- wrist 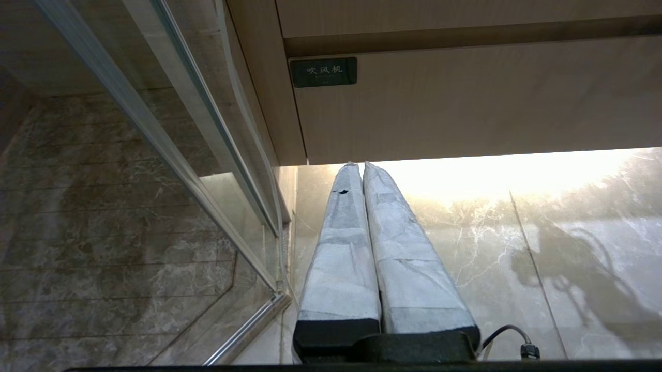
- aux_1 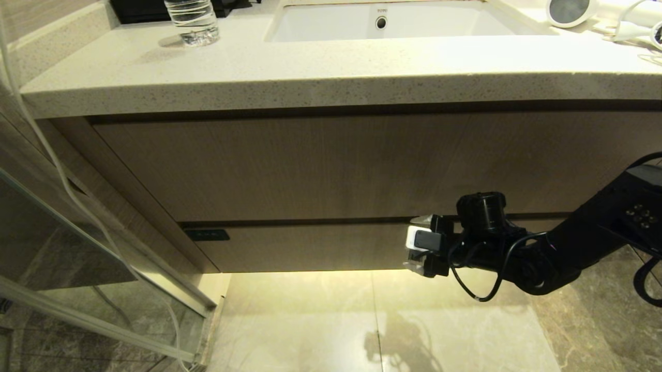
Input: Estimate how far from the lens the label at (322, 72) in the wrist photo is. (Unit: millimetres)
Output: It's roughly 501 mm from the lens.
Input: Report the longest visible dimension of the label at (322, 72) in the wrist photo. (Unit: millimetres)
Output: 98 mm, roughly.
